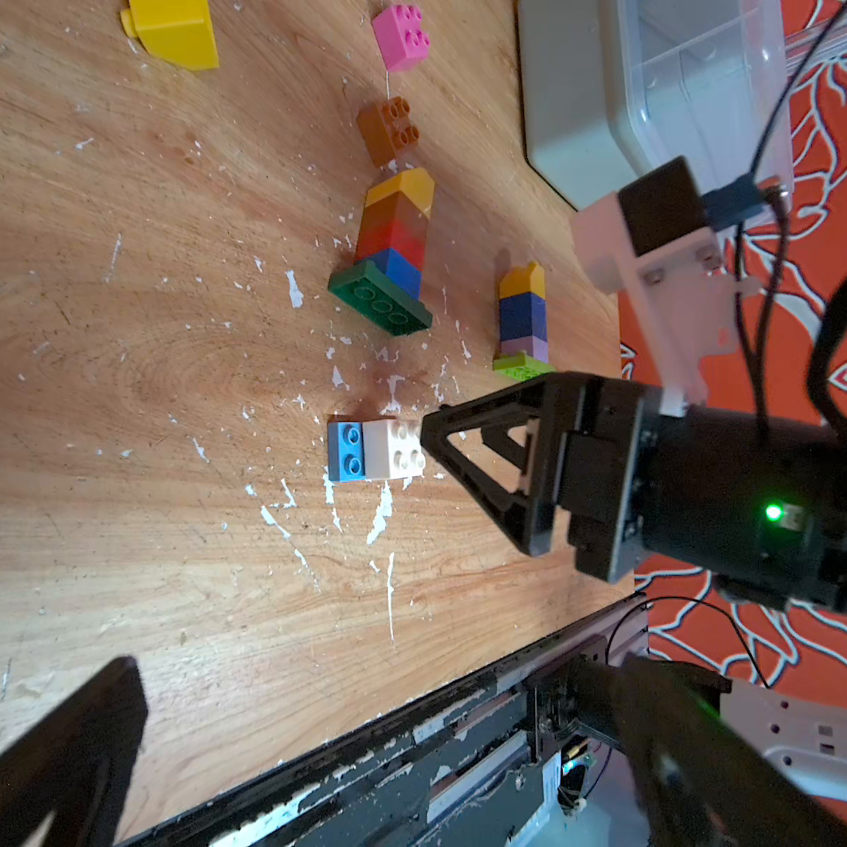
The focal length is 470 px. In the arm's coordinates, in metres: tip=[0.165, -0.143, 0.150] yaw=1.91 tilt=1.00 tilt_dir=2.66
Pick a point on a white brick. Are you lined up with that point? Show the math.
White brick: at (389, 451)
Spot straight below the gripper: (113, 583)
Offset right in the picture ≈ 0.154 m
Offset up in the picture ≈ 0.055 m
Picture right, in the arm's axes = (cos(yaw), sin(yaw)) = (cos(1.91), sin(1.91)) = (-0.333, 0.943)
Picture up, in the arm's axes = (-sin(yaw), cos(yaw)) = (-0.943, -0.333)
Move = offset right * picture right + offset up * picture up = 0.154 * (-0.333, 0.943) + 0.055 * (-0.943, -0.333) = (-0.103, 0.127) m
New position = tip + move = (0.165, -0.143) + (-0.103, 0.127) = (0.062, -0.016) m
Distance to move = sqrt((-0.103)^2 + 0.127^2) = 0.164 m
Lined up (within 0.02 m)? 0.164 >= 0.02, so no
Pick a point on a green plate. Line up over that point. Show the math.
Green plate: at (380, 298)
Spot straight below the gripper: (113, 583)
Offset right in the picture ≈ 0.131 m
Offset up in the picture ≈ 0.138 m
Picture right, in the arm's axes = (cos(yaw), sin(yaw)) = (cos(1.91), sin(1.91)) = (-0.333, 0.943)
Picture up, in the arm's axes = (-sin(yaw), cos(yaw)) = (-0.943, -0.333)
Move = offset right * picture right + offset up * picture up = 0.131 * (-0.333, 0.943) + 0.138 * (-0.943, -0.333) = (-0.174, 0.078) m
New position = tip + move = (0.165, -0.143) + (-0.174, 0.078) = (-0.009, -0.065) m
Distance to move = sqrt((-0.174)^2 + 0.078^2) = 0.191 m
Lined up already (within 0.02 m)? 0.191 >= 0.02, so no
